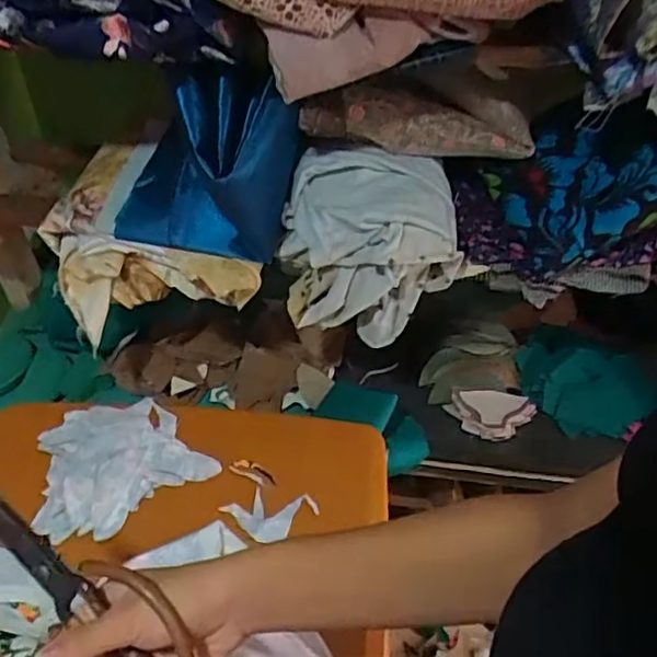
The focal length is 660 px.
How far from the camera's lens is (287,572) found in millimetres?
386

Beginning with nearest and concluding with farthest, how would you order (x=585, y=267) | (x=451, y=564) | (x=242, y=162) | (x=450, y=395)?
(x=451, y=564)
(x=242, y=162)
(x=585, y=267)
(x=450, y=395)

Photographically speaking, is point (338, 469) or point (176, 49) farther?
point (338, 469)

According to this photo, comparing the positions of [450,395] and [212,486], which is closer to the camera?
[212,486]

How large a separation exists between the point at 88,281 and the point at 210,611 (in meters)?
0.49

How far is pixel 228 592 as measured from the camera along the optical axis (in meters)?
0.37

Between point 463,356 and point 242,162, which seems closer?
point 242,162

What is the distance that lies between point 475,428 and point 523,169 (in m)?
0.34

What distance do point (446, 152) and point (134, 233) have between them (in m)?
0.35

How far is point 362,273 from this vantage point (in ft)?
2.33

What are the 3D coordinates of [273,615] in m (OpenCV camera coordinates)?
(-0.032, 0.166, 0.383)

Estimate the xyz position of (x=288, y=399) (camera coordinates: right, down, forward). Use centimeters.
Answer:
(-5.6, 9.9, 92.4)

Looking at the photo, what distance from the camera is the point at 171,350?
0.96m

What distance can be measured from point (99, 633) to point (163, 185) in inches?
20.42

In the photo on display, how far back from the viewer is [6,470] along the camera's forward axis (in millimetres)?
760

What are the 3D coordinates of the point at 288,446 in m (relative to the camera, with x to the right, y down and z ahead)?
(-0.045, 0.132, 0.742)

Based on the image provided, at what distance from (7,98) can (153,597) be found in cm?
96.6

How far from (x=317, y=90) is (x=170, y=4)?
15.1 centimetres

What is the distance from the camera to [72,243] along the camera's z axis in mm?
756

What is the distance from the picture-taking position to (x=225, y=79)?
653 millimetres

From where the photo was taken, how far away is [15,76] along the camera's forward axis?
103.4cm

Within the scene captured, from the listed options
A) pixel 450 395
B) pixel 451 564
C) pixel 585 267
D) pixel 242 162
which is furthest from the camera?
pixel 450 395

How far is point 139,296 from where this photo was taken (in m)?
0.78
